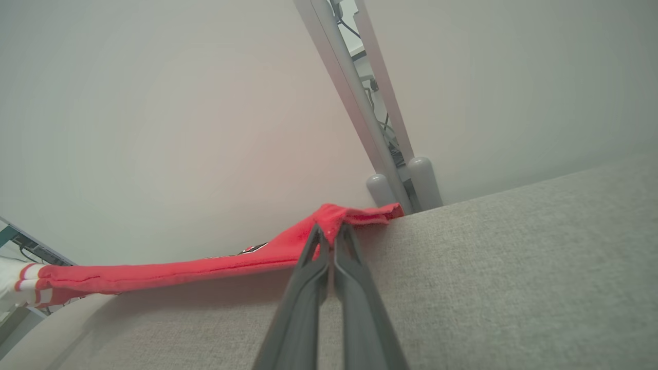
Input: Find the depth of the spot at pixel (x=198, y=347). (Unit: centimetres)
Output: 17.2cm
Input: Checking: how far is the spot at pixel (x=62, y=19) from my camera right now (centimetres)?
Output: 34.8cm
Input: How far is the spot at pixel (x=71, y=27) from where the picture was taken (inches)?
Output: 13.9in
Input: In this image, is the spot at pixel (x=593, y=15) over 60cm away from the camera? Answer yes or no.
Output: No
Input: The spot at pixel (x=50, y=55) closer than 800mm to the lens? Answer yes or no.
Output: Yes
